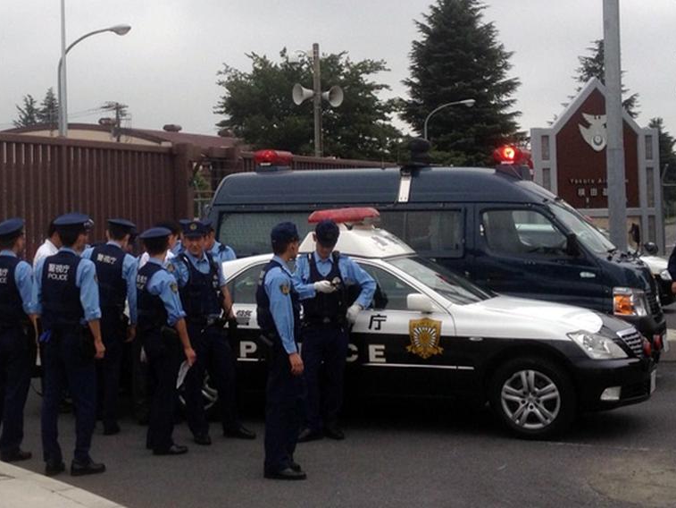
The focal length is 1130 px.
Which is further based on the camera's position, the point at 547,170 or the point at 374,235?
the point at 547,170

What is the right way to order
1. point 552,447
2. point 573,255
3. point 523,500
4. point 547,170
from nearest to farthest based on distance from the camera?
point 523,500 < point 552,447 < point 573,255 < point 547,170

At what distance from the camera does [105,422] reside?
31.1ft

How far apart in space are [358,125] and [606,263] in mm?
33715

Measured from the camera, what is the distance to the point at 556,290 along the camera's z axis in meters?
10.7

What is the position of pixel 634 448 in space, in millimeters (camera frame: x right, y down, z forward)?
(2211, 1449, 8420)

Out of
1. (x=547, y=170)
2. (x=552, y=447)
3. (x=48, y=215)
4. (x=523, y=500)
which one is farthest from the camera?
(x=547, y=170)

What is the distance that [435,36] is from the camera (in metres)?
57.7

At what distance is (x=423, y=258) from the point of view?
10.2m

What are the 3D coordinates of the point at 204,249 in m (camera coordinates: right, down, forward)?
(-1.06, -0.04, 8.91)

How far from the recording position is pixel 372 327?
29.6 ft

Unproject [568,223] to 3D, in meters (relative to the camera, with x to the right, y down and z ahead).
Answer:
(2.24, -0.30, 10.98)

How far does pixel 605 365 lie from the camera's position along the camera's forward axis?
8.49 m

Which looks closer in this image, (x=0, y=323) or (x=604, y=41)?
(x=0, y=323)

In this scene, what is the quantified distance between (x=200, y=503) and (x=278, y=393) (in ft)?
2.93

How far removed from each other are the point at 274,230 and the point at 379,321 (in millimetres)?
1654

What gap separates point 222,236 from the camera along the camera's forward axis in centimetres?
1204

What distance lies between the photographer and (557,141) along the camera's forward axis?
81.2ft

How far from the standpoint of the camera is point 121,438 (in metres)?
9.34

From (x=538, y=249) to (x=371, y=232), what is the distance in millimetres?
1923

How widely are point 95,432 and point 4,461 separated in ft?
4.90

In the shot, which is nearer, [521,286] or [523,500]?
[523,500]

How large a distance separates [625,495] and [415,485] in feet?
4.40
